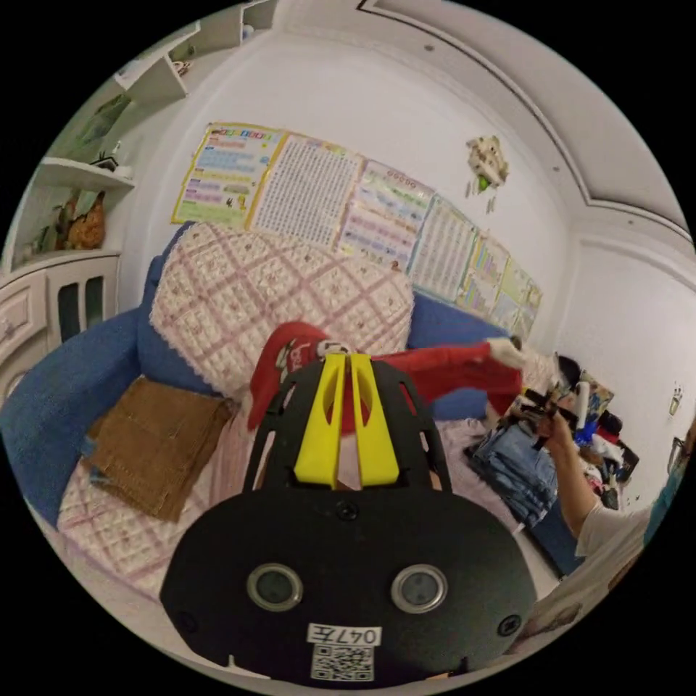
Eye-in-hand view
Tell me the distance from the camera to the surface at (212, 431).
Answer:
60.9cm
From this vantage point, how far off is the surface at (391, 321)?
Answer:
96.4cm
How far does the camera sit from the surface at (436, 307)?
Answer:
115.6cm
Depth estimate for the surface at (238, 345), please.
Answer:
73.6cm
Tell me whether the surface at (280, 248) is closer to the camera than the surface at (234, 456). Write 1 for yes and 0 for no.
Answer:
0
Given 60cm, is the surface at (402, 199) nearer the camera than that? Write 1 for yes and 0 for no.
Answer:
0
In three-dimensional space, how far apart are the surface at (402, 199) and the surface at (436, 307)?
Answer:
82.9cm
